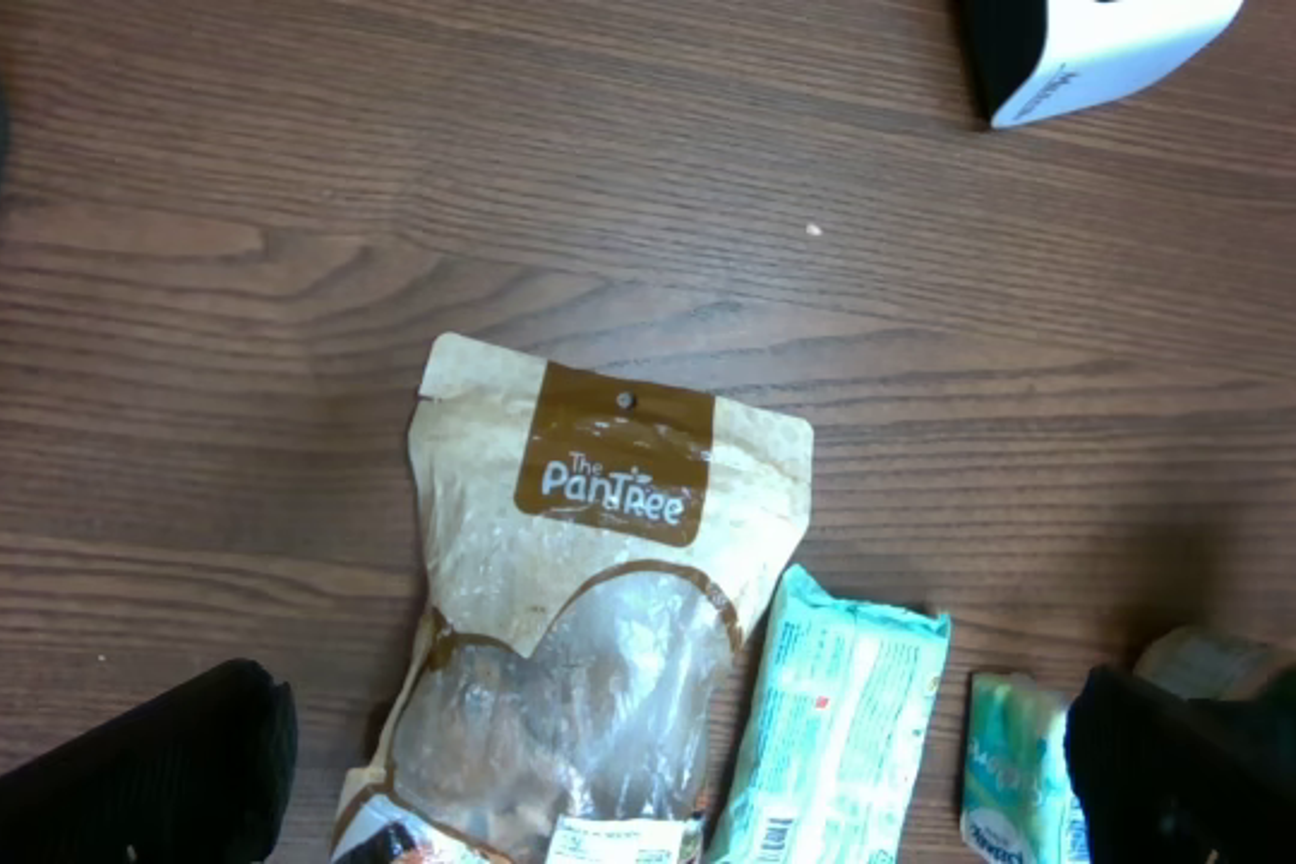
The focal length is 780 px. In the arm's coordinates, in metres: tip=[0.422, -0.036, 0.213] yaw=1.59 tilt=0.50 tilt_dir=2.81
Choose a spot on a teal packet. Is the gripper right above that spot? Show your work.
Teal packet: at (853, 663)
Where the gripper would land: (556, 533)
Error right in the image ≈ 0.116 m
Error up in the image ≈ -0.052 m
Image right, in the arm's axes = (cos(yaw), sin(yaw)) = (cos(1.59), sin(1.59)) = (-0.019, 1.000)
Image up, in the arm's axes = (-sin(yaw), cos(yaw)) = (-1.000, -0.019)
Move = error right × image right + error up × image up = 0.116 × (-0.019, 1.000) + (-0.052) × (-1.000, -0.019) = (0.050, 0.117) m
New position = tip + move = (0.422, -0.036) + (0.050, 0.117) = (0.472, 0.081) m
Distance to move = √(0.050² + 0.117²) = 0.127 m
Lined up (within 0.02 m)? 0.127 ≥ 0.02, so no
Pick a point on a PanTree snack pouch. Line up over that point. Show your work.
PanTree snack pouch: at (618, 490)
Where the gripper would land: (556, 533)
Error right in the image ≈ 0.022 m
Error up in the image ≈ 0.015 m
Image right, in the arm's axes = (cos(yaw), sin(yaw)) = (cos(1.59), sin(1.59)) = (-0.019, 1.000)
Image up, in the arm's axes = (-sin(yaw), cos(yaw)) = (-1.000, -0.019)
Move = error right × image right + error up × image up = 0.022 × (-0.019, 1.000) + 0.015 × (-1.000, -0.019) = (-0.015, 0.022) m
New position = tip + move = (0.422, -0.036) + (-0.015, 0.022) = (0.407, -0.014) m
Distance to move = √((-0.015)² + 0.022²) = 0.027 m
Lined up before the move (within 0.02 m)? 0.027 ≥ 0.02, so no
